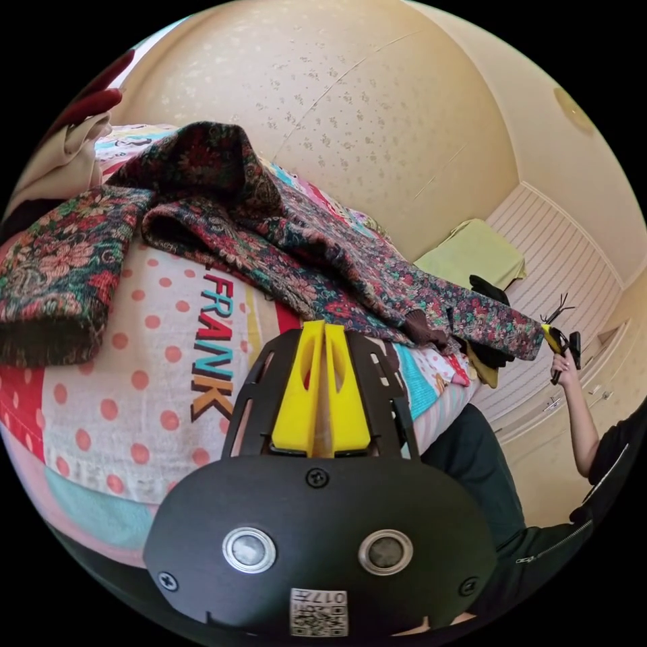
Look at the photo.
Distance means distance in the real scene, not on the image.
Query: If I drew a straight line from pixel (256, 295) to pixel (417, 170), how long would it be?
Result: Looks like 2.32 m.
Query: Estimate the distance from the camera to pixel (256, 295).
Result: 0.18 m or so.
Query: Camera distance of pixel (218, 255)?
Result: About 0.16 m from the camera.
Query: nearer the camera? pixel (450, 247) or pixel (280, 317)
Result: Pixel (280, 317) sits closer.
Query: Estimate the distance that separates pixel (218, 255) and pixel (366, 199).
Result: I'd say 2.01 m.
Query: Please compute the straight-line distance between pixel (450, 247) and pixel (280, 317).
Result: Looks like 2.98 m.
Query: How far away does pixel (467, 236) sit from the point where this was shot?
Result: 2.09 m or so.
